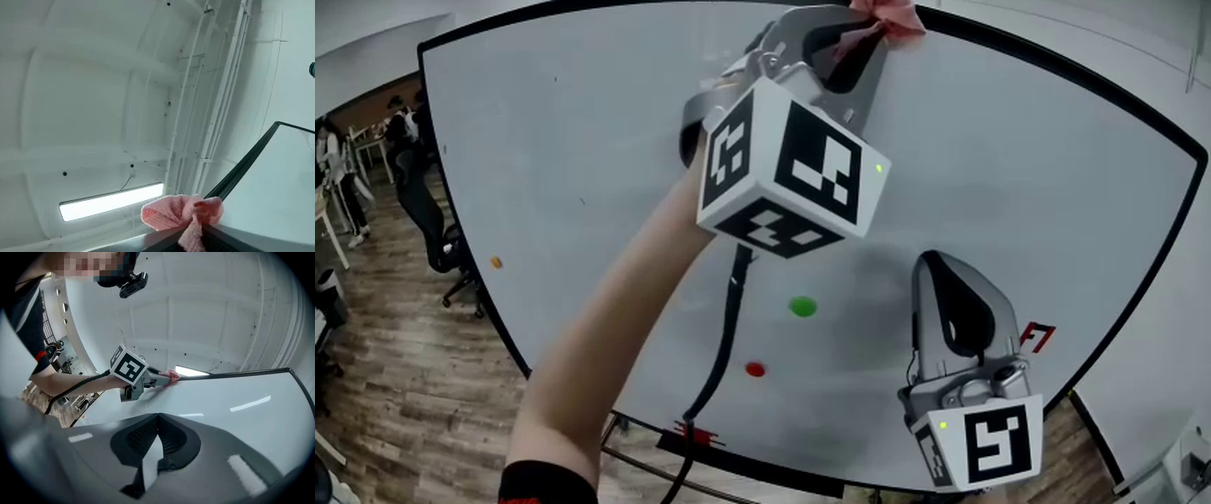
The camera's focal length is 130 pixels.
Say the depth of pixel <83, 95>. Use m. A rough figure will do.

1.8 metres

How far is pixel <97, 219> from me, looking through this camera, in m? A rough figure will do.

1.8 metres

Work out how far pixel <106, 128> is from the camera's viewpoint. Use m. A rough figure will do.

2.0 metres

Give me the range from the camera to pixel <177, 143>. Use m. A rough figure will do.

2.4 metres

